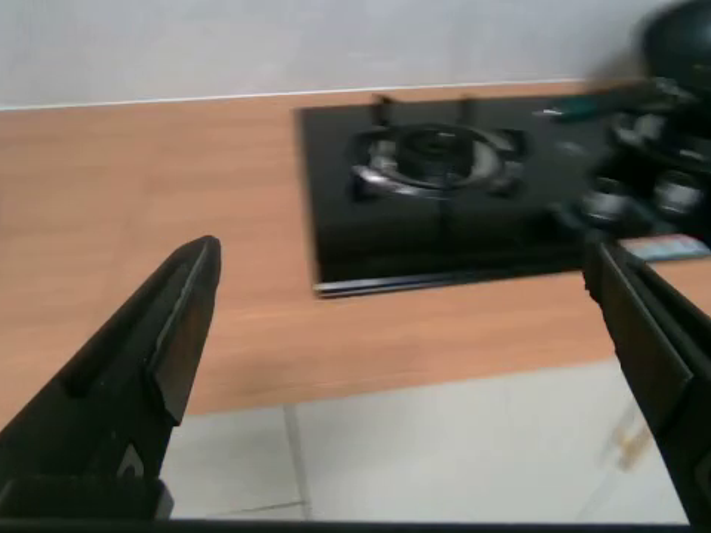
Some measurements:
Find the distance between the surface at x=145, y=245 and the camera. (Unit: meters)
about 0.508 m
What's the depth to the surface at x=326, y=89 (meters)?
about 0.805 m
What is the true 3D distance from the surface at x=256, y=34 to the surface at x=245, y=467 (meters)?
about 0.608 m
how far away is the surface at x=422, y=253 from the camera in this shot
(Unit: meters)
about 0.490 m
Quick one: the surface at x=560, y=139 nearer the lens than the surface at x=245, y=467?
no
